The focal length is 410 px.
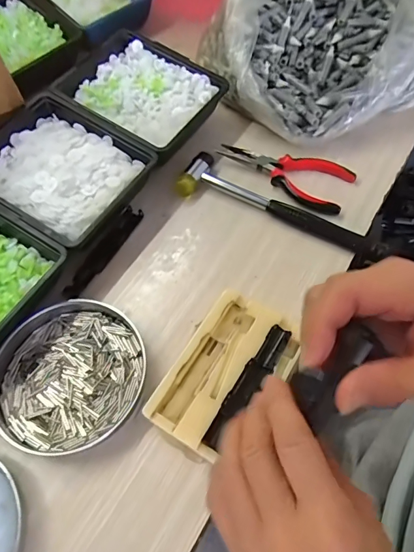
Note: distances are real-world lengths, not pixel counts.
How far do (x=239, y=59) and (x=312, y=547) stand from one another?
48.5 centimetres

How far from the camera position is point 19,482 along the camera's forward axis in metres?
0.34

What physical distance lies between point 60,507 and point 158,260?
0.786 ft

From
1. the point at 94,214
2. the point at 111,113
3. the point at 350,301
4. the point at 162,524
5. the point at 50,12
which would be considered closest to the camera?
the point at 350,301

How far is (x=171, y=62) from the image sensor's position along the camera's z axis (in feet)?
1.68

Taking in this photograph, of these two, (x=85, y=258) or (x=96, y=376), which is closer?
(x=96, y=376)

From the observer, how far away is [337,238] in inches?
16.94

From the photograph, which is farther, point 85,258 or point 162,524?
point 85,258

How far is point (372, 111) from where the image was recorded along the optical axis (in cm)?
48.2

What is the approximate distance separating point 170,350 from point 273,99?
321 millimetres

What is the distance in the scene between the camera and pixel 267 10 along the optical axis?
51.7 centimetres

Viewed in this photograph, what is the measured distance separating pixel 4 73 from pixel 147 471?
415mm

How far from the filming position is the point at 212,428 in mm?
333

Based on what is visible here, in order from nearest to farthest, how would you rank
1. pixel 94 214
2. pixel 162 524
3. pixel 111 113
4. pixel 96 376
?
1. pixel 162 524
2. pixel 96 376
3. pixel 94 214
4. pixel 111 113

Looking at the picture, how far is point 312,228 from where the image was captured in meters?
0.44

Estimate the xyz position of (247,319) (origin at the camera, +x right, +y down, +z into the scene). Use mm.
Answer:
(37, 40, 380)

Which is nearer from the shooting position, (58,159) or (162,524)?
(162,524)

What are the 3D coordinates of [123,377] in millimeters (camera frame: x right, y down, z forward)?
(-75, 91, 369)

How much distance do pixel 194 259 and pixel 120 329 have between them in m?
0.11

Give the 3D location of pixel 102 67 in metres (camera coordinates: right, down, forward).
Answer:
(-0.128, -0.257, 0.507)

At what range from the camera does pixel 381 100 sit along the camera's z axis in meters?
0.47

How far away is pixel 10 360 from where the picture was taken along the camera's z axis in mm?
384

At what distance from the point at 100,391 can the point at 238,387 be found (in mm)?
122
